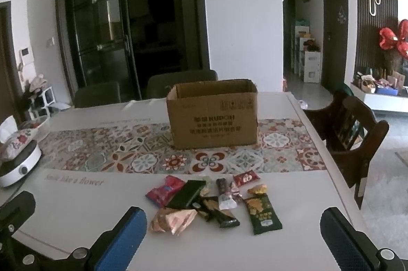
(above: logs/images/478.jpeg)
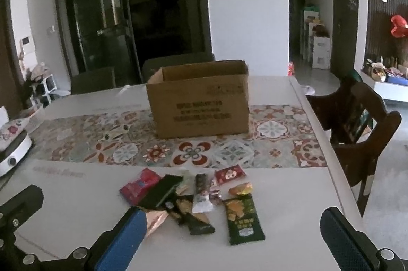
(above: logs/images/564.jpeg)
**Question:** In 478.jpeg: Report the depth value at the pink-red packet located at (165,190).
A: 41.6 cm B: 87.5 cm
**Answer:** A

